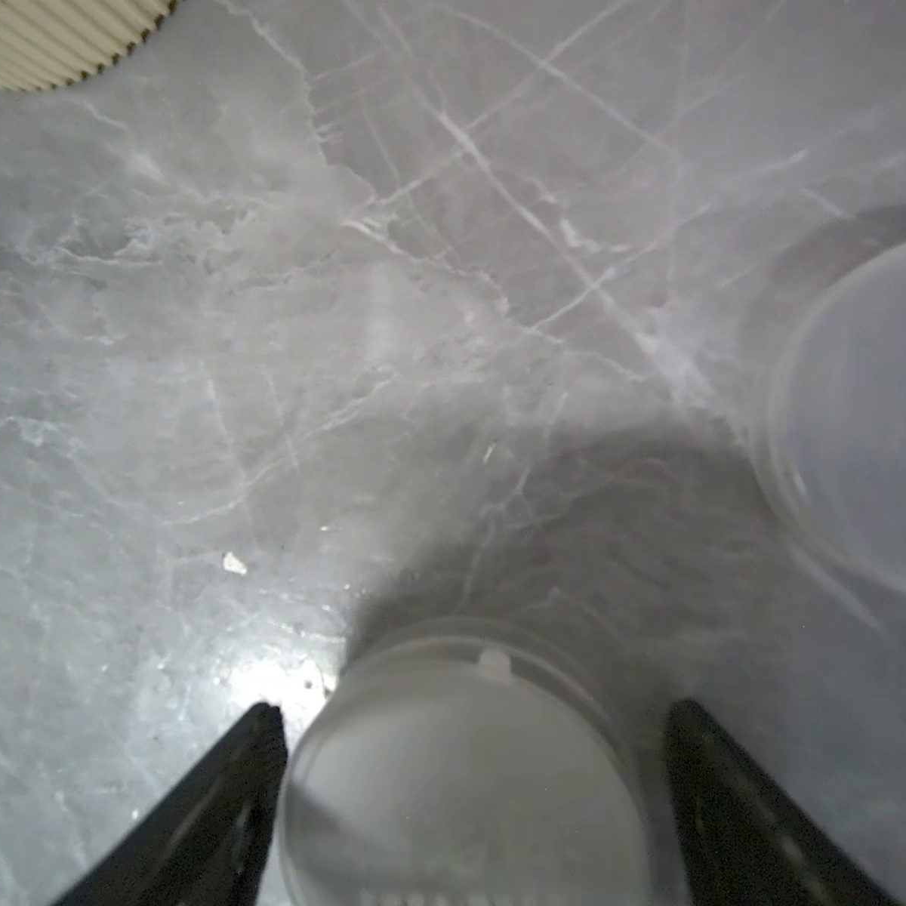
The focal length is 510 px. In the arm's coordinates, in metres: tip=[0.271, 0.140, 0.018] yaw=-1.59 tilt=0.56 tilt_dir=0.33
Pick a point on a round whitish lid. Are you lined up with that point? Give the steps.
Round whitish lid: at (465, 784)
Where the gripper would land: (462, 730)
Gap right in the image ~ 0.004 m
Gap up in the image ~ 0.002 m
Image right, in the arm's axes = (cos(yaw), sin(yaw)) = (cos(-1.59), sin(-1.59)) = (-0.019, -1.000)
Image up, in the arm's axes = (-sin(yaw), cos(yaw)) = (1.000, -0.019)
Move = gap right * image right + gap up * image up = 0.004 * (-0.019, -1.000) + 0.002 * (1.000, -0.019) = (0.002, -0.004) m
New position = tip + move = (0.271, 0.140) + (0.002, -0.004) = (0.273, 0.136) m
Length of the move = sqrt(0.002**2 + (-0.004)**2) = 0.004 m
Lined up (within 0.02 m)? 0.004 < 0.02, so yes
